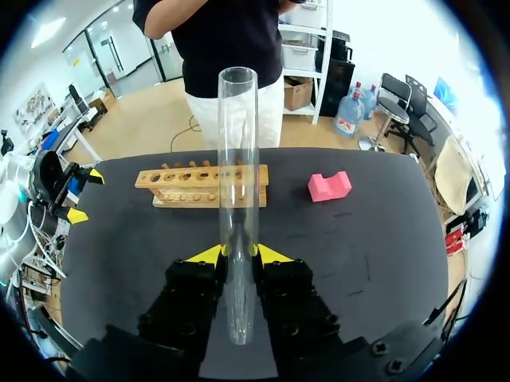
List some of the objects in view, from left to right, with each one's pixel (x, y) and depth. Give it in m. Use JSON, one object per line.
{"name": "wooden test tube rack", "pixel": [193, 186], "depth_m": 0.260}
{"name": "white shelf", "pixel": [288, 72], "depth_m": 1.127}
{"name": "white plastic storage box", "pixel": [297, 54], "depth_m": 0.984}
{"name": "brown cardboard box", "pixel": [297, 90], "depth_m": 1.269}
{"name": "white shelf", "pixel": [308, 110], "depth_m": 1.480}
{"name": "pink foam block", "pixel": [337, 186], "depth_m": 0.301}
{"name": "large plastic water bottle", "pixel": [351, 112], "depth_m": 1.239}
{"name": "large plastic water bottle", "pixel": [369, 100], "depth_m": 1.361}

